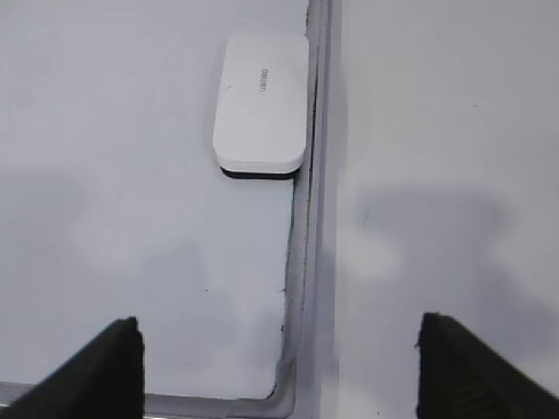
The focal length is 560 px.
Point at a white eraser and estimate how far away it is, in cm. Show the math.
Location: (260, 129)
Edges: (217, 103), (306, 106)
Apparent span = √((306 - 217)² + (106 - 103)²) = 89 px
Real span ≈ 6.0 cm
Distance from the camera = focal length · real span / apparent span = 560 · 6.0 / 89 = 37.8 cm
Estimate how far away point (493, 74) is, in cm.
45.7
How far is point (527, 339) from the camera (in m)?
0.329
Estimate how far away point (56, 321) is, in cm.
32.4
